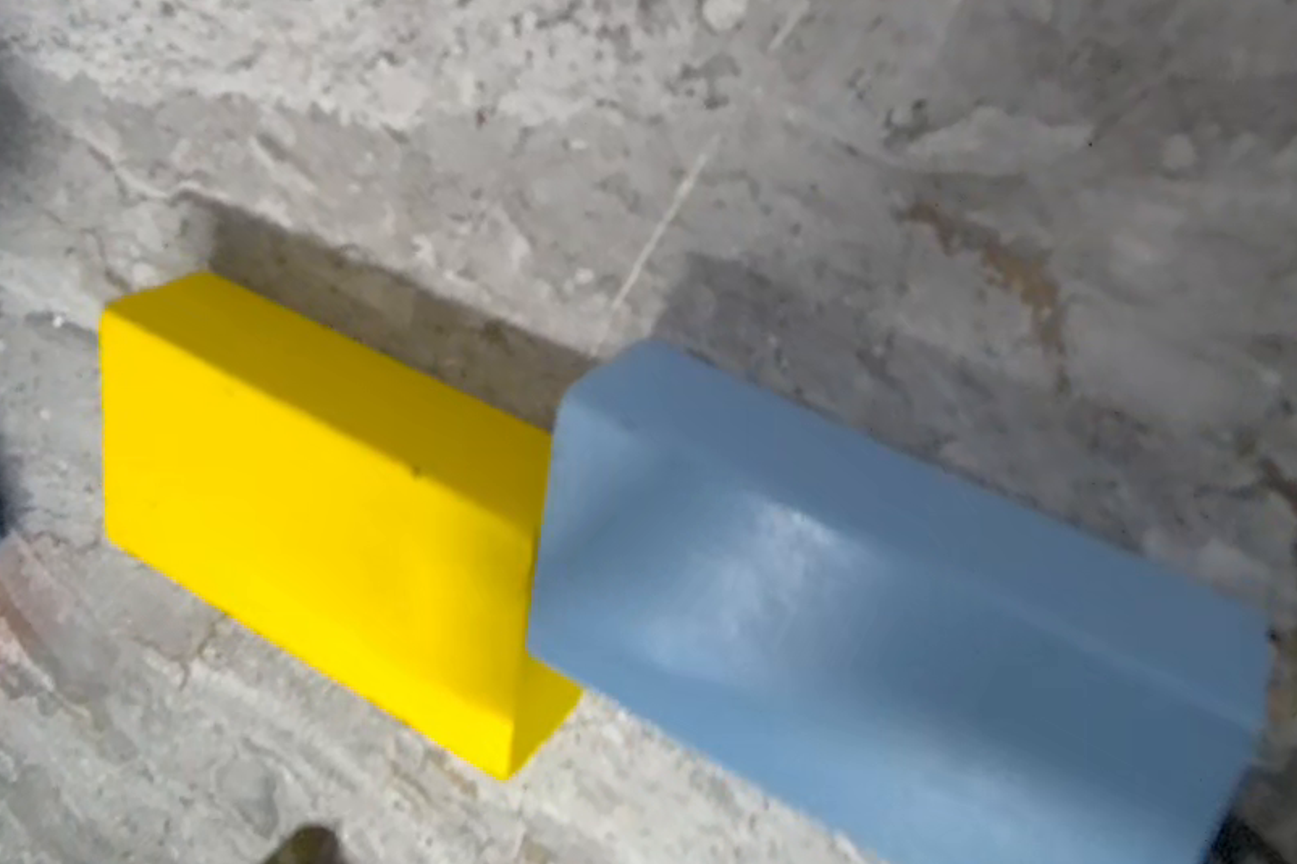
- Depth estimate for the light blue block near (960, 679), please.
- Approximately 0.083 m.
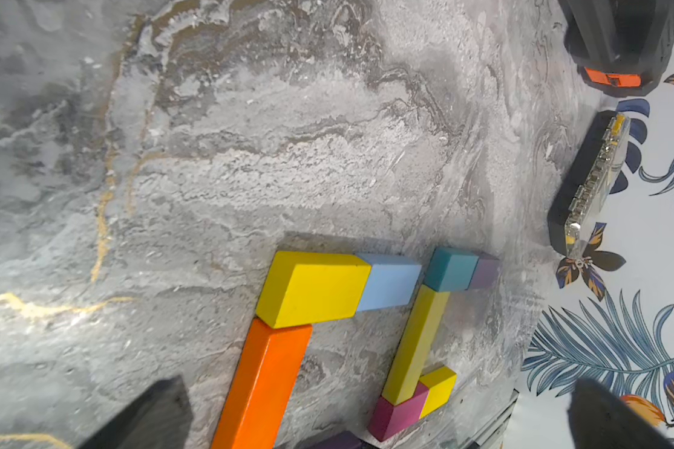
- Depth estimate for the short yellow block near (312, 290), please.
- Approximately 0.194 m.
